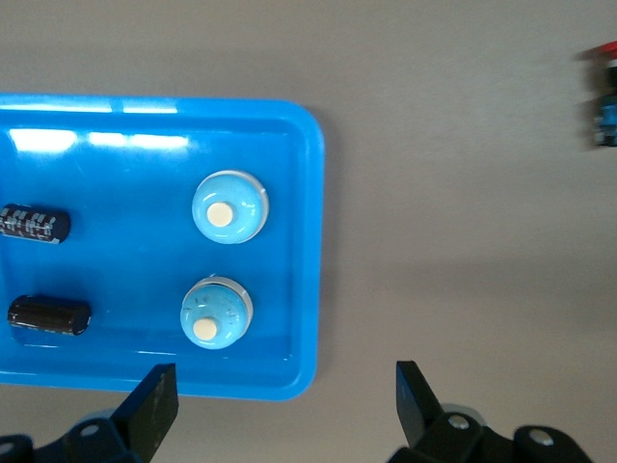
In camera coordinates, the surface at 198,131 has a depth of 319 millimeters.
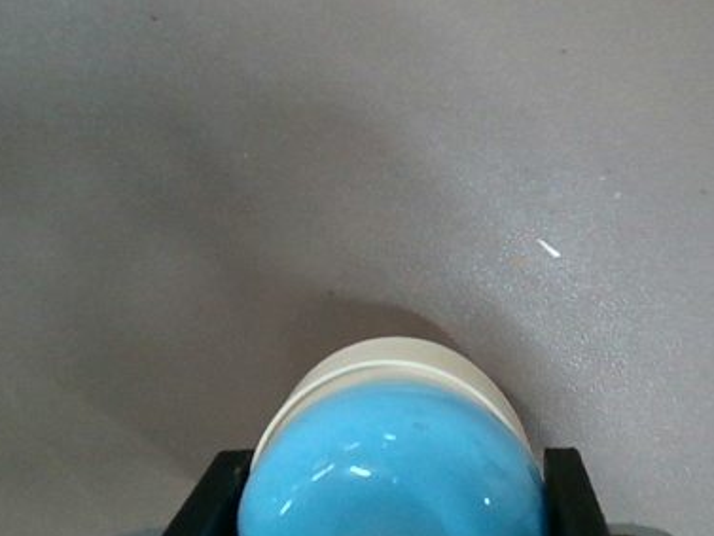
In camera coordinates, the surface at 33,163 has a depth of 168 millimeters.
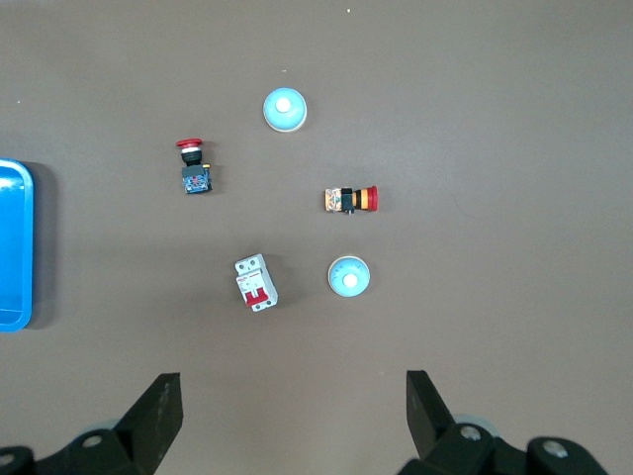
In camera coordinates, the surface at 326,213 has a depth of 591 millimeters.
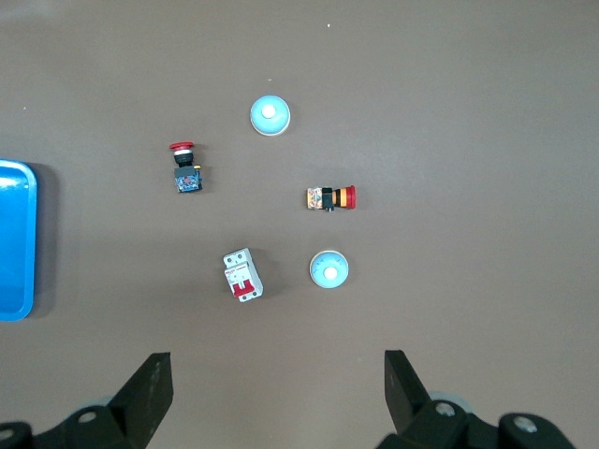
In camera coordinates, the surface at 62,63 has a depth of 583 millimeters.
